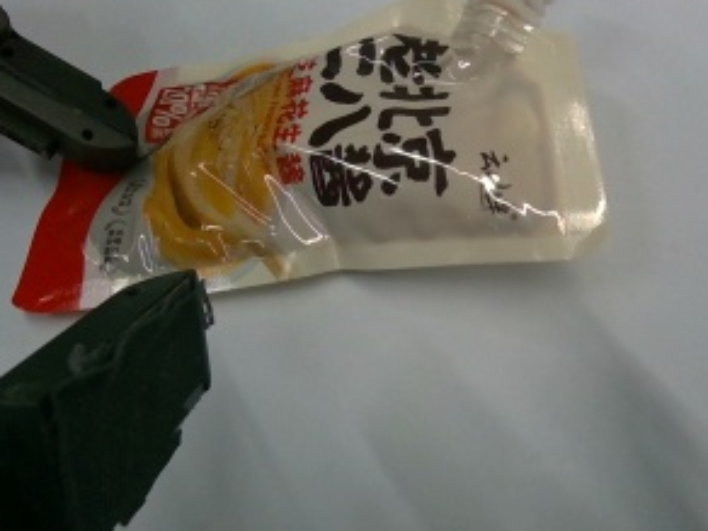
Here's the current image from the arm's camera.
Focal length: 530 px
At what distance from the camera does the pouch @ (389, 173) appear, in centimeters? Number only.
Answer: 13.3
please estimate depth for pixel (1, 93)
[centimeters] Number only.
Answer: 15.2
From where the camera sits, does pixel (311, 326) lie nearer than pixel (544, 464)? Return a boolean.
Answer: false
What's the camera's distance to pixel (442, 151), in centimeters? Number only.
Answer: 13.4
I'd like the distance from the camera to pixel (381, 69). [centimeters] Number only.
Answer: 14.9
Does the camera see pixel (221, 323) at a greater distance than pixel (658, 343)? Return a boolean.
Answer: true
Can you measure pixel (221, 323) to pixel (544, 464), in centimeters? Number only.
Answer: 8.7
